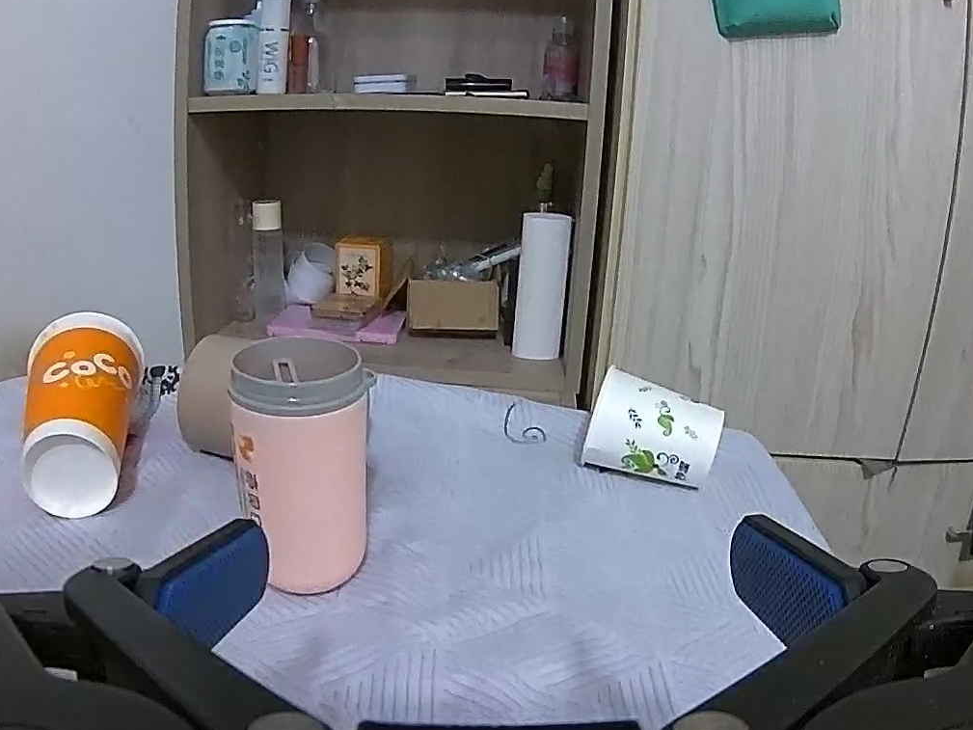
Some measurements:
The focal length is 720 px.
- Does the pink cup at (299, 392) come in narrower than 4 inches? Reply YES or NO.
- YES
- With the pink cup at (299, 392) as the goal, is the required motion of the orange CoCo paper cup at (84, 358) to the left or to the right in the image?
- right
